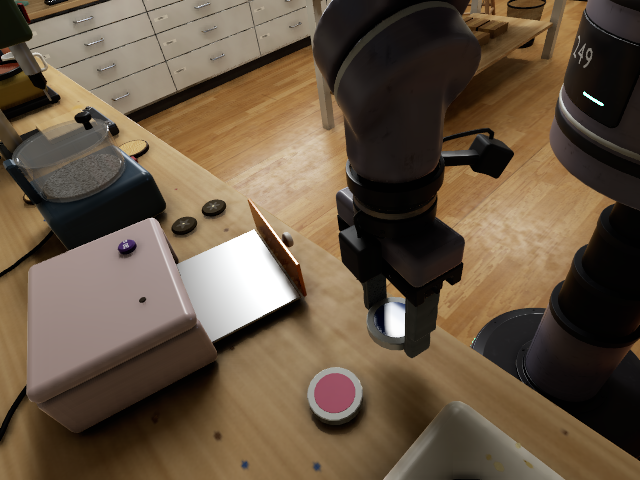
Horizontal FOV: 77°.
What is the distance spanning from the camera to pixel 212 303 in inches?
21.17

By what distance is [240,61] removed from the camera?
10.774 ft

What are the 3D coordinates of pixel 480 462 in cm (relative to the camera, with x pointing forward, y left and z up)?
(30.9, -12.3, -17.1)

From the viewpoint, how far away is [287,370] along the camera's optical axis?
0.469 meters

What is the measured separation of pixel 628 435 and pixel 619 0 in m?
0.877

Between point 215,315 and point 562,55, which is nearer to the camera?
point 215,315

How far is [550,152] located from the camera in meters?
2.071

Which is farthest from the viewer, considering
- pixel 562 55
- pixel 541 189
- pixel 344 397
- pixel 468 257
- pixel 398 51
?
pixel 562 55

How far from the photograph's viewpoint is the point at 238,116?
2.846 meters

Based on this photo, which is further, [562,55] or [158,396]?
[562,55]

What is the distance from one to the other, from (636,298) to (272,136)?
221.0cm

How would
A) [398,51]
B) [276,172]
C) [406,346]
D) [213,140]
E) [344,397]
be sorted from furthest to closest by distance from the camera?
[213,140] → [276,172] → [344,397] → [406,346] → [398,51]

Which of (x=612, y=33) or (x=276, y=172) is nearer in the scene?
(x=612, y=33)

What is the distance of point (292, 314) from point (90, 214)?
36.2 cm

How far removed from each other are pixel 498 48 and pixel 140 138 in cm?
239.7

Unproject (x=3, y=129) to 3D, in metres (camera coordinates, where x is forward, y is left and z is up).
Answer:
(0.880, 0.692, 0.242)

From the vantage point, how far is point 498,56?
243.2 cm

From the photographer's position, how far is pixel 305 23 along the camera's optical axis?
139.44 inches

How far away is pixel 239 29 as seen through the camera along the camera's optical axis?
315.8cm

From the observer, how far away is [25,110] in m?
1.146

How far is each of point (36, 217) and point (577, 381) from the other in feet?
3.740

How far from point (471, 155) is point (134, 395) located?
421 millimetres

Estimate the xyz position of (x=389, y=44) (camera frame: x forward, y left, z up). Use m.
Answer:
(0.197, -0.034, 0.096)
